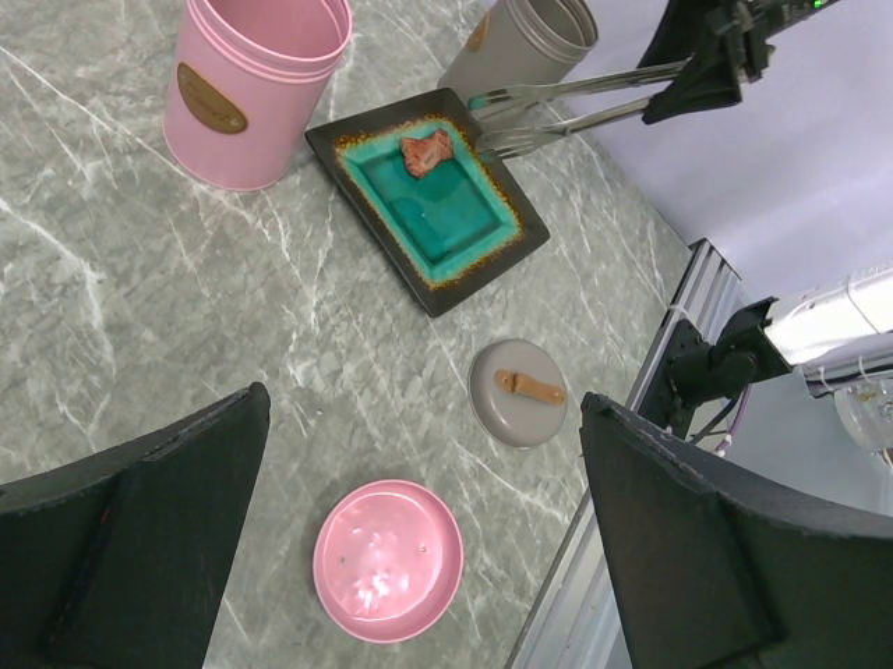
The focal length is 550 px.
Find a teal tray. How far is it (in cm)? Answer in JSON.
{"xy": [456, 226], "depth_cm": 56.7}
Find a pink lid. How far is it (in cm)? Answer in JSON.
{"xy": [388, 544], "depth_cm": 41.9}
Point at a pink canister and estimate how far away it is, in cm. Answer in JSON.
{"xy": [256, 63], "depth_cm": 34.0}
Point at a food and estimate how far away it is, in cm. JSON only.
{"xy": [423, 154], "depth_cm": 56.5}
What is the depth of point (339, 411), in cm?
44.6
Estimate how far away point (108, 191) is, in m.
0.408
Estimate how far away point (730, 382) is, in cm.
59.9
